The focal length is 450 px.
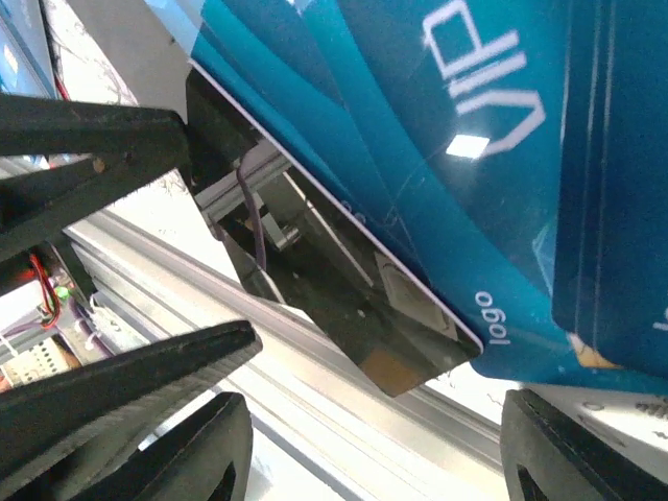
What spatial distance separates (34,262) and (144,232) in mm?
213

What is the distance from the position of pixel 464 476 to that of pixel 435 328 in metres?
0.057

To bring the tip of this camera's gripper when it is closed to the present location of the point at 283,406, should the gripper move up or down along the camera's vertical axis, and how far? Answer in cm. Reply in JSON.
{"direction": "down", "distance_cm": 3.2}

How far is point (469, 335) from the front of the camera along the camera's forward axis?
8.5cm

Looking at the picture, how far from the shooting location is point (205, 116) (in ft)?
0.358

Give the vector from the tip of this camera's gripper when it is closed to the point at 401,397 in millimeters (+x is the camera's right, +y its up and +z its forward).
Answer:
(9, -7, 30)

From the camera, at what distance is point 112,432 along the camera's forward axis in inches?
3.99

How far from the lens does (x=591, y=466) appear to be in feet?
0.188

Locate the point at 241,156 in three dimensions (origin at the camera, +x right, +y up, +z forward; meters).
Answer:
(-0.021, 0.022, 0.106)

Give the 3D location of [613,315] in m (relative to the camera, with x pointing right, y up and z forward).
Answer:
(0.040, -0.009, 0.061)

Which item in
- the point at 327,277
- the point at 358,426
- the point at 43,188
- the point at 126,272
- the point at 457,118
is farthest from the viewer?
the point at 126,272

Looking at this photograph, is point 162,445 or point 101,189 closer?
point 162,445

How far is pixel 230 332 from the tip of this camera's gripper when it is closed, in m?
0.036

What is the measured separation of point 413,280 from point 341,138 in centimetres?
3.1

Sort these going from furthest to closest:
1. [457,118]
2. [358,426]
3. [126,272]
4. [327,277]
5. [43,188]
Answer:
[126,272] > [358,426] > [43,188] > [327,277] > [457,118]

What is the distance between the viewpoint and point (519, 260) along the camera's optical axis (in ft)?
0.222

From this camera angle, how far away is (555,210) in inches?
2.33

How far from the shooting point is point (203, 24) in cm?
9.1

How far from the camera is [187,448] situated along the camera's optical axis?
6.9 centimetres

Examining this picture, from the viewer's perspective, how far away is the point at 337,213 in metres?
0.093

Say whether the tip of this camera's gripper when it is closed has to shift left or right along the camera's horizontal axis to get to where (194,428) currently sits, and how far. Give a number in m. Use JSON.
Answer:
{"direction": "left", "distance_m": 0.033}

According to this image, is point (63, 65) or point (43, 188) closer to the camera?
point (43, 188)

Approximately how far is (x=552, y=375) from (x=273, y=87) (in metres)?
0.073

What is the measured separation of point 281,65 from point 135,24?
2.26 inches

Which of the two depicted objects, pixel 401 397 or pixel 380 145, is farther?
pixel 401 397

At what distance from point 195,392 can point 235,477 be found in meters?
0.023

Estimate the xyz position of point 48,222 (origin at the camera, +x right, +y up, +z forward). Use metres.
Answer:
(-0.081, 0.008, 0.134)
